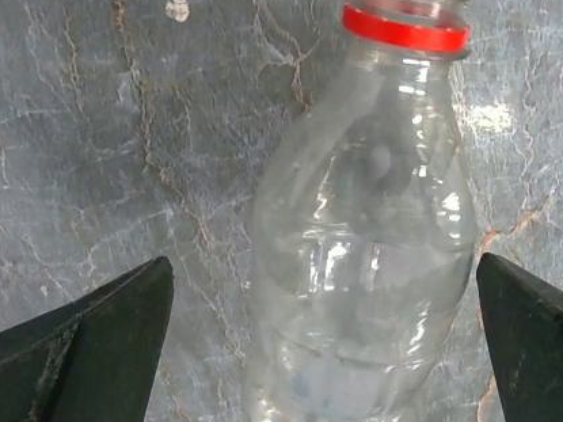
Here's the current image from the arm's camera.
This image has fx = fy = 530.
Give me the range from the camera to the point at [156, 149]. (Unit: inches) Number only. 6.7
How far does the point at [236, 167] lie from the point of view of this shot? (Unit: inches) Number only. 6.9
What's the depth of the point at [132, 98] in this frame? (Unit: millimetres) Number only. 163
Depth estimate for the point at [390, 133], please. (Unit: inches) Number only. 5.8
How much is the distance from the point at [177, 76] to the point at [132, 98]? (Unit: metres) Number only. 0.015
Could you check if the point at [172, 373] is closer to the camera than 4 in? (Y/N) N
